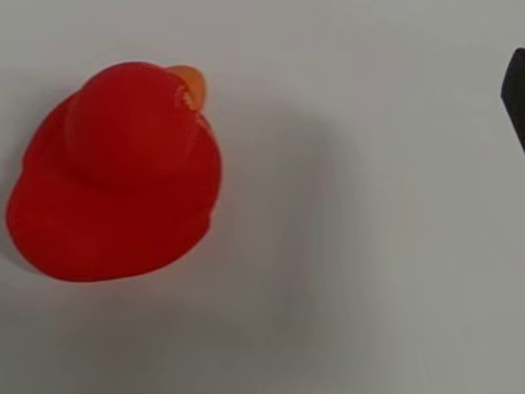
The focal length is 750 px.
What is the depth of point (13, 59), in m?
0.202
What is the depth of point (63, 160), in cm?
16.5
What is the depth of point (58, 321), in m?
0.174
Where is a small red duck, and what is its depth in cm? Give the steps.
Location: (113, 197)
Edge pixels: (113, 66), (113, 278)
Size in pixels = 278 − 66 = 212 px
Real size ≈ 4.6 cm
Distance from the camera = focal length × real size ÷ size in pixels = 750 × 4.6 ÷ 212 = 16.3 cm
